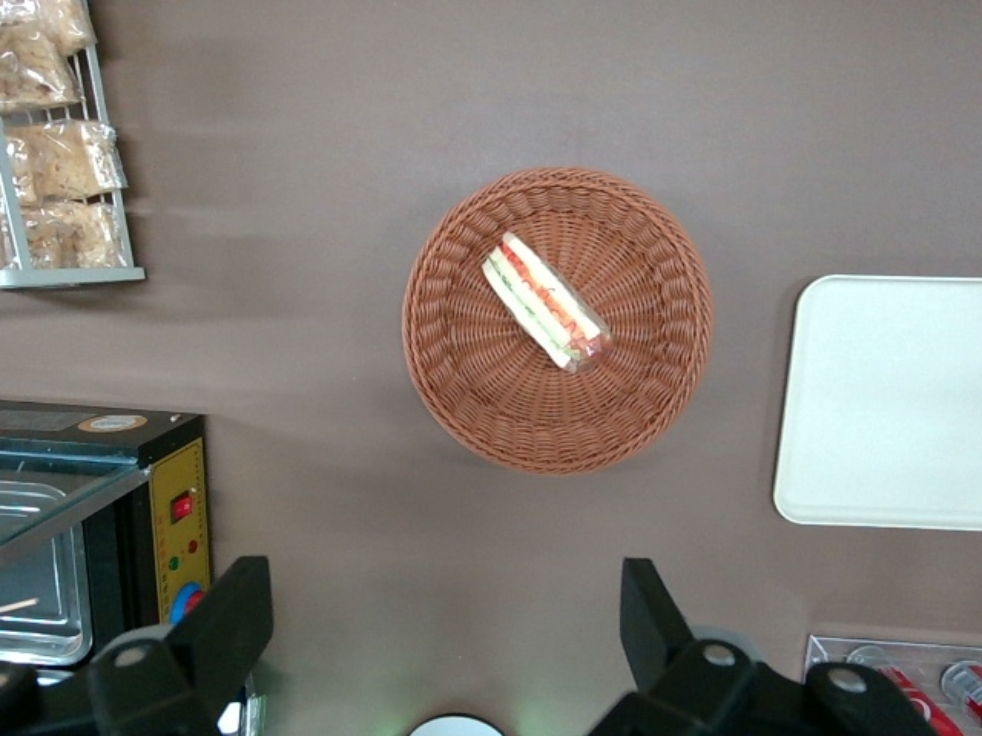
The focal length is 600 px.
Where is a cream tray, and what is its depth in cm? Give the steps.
Location: (890, 399)
Endpoints: (877, 525), (883, 276)
Size in pixels = sqrt((883 - 877)**2 + (525 - 276)**2) = 249 px
Actual size ~ 26.7 cm
Depth = focal length * actual size / size in pixels = 600 * 26.7 / 249 = 64.3 cm
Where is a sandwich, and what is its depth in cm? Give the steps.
Location: (545, 304)
Endpoints: (518, 324), (563, 282)
Size in pixels = sqrt((563 - 518)**2 + (324 - 282)**2) = 62 px
Actual size ~ 5.3 cm
Depth = focal length * actual size / size in pixels = 600 * 5.3 / 62 = 51.3 cm
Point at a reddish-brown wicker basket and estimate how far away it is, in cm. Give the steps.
Location: (445, 384)
Endpoints: (404, 301), (711, 339)
Size in pixels = sqrt((711 - 404)**2 + (339 - 301)**2) = 309 px
Actual size ~ 29.2 cm
Depth = focal length * actual size / size in pixels = 600 * 29.2 / 309 = 56.7 cm
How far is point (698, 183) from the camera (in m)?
0.581
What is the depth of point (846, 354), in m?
0.604
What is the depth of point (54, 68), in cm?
56.3
